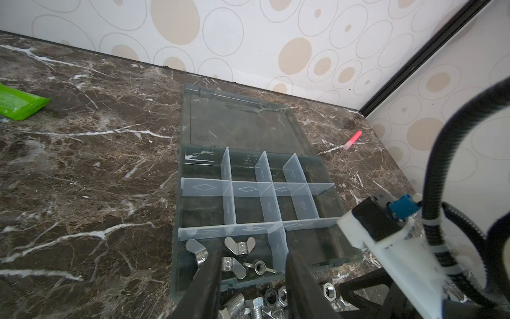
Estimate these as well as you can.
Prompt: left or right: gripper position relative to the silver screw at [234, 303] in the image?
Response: right

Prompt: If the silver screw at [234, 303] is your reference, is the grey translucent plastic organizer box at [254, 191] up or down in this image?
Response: up

